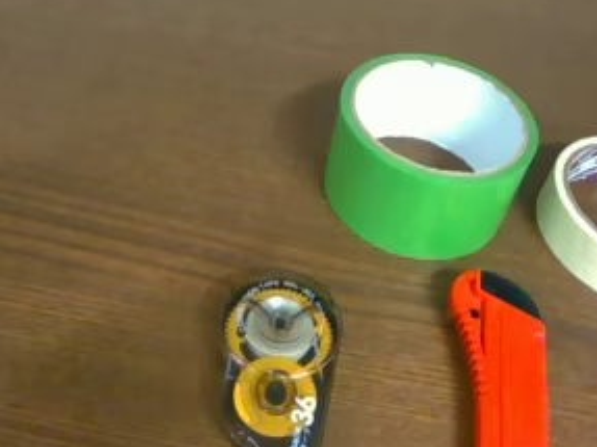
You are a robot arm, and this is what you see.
Input: What's the actual width across the green tape roll? I need it in m. Tell me briefly.
Output: It measures about 0.081 m.
Input: Can you estimate how far the green tape roll at (425, 211) is from the orange utility knife at (502, 333)? I need it in m. Tell me briefly.
Output: Approximately 0.056 m.
